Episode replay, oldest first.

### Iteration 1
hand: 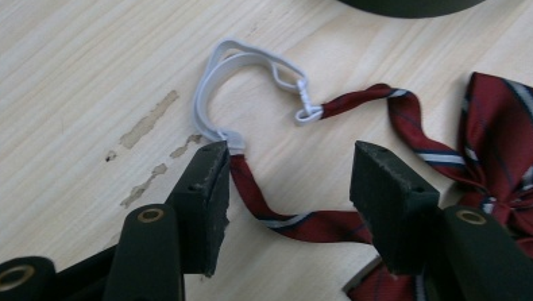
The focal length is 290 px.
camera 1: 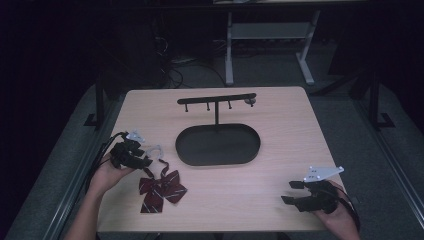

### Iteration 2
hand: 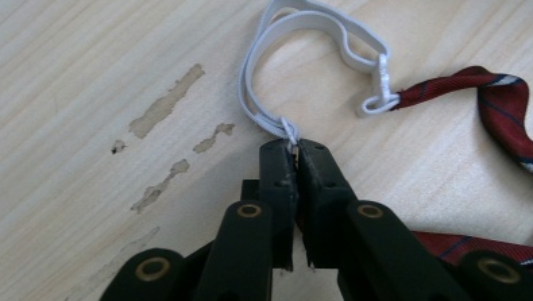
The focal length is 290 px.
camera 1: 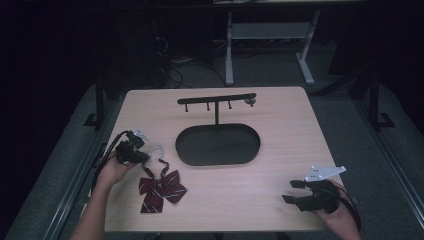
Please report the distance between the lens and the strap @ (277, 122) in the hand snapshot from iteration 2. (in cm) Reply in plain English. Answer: The estimated depth of the strap @ (277, 122) in the hand snapshot from iteration 2 from the camera is 10 cm.
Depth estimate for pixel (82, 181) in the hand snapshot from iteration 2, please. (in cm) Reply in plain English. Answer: The depth of pixel (82, 181) in the hand snapshot from iteration 2 is 12 cm.
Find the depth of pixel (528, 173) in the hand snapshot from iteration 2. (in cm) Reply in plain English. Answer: Relative to the camera, pixel (528, 173) in the hand snapshot from iteration 2 sits at a depth of 11 cm.
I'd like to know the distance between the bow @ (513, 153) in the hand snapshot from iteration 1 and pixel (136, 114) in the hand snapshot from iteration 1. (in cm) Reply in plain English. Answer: The direct distance between the bow @ (513, 153) in the hand snapshot from iteration 1 and pixel (136, 114) in the hand snapshot from iteration 1 works out to 18 cm.
